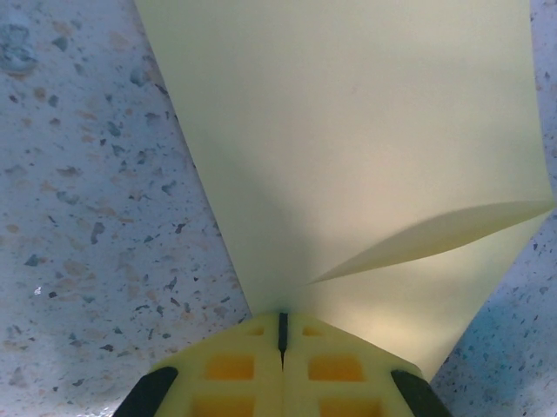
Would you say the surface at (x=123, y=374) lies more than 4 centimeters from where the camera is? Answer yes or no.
yes
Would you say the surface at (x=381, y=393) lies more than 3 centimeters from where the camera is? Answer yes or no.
yes
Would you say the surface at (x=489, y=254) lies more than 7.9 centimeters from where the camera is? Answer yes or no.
yes
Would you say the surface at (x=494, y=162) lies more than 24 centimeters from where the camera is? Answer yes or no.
no
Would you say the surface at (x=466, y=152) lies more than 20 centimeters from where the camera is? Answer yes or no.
no
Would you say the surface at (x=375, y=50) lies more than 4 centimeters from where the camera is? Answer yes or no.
yes
